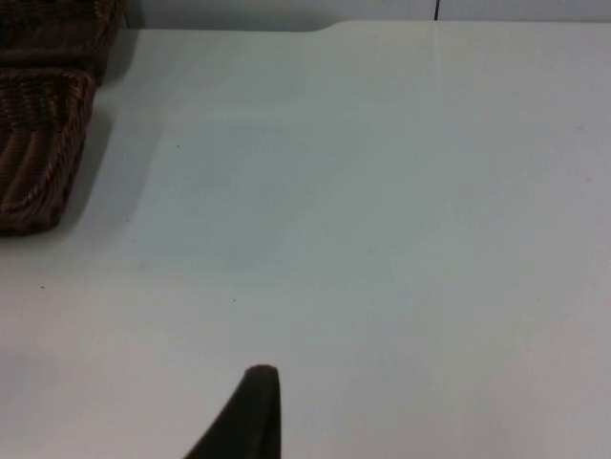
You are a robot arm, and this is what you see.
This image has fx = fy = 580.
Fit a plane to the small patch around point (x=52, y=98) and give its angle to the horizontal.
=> 73 degrees.
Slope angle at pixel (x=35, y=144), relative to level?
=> 1 degree.
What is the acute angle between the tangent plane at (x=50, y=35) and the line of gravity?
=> 90 degrees.
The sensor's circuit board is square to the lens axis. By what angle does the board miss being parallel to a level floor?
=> 41 degrees.
